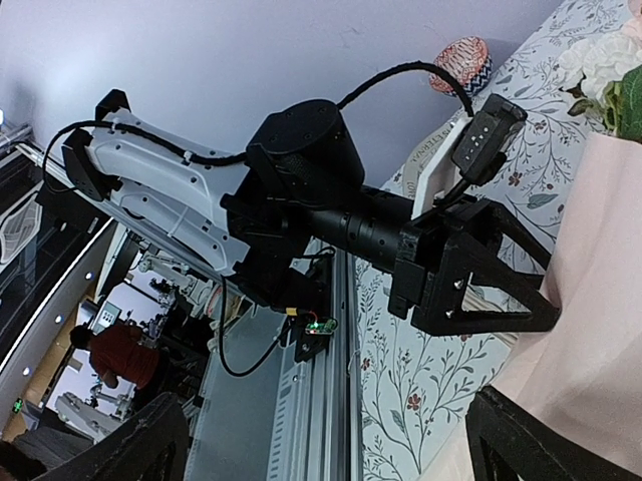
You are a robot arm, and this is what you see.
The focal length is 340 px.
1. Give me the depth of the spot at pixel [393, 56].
51.1 cm
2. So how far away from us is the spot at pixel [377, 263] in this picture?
24.3 cm
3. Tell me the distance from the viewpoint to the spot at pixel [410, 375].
29.1 cm
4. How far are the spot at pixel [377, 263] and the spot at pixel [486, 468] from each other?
17.3 cm
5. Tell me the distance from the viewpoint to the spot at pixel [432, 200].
21.1 cm
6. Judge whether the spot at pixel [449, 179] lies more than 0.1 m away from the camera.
yep
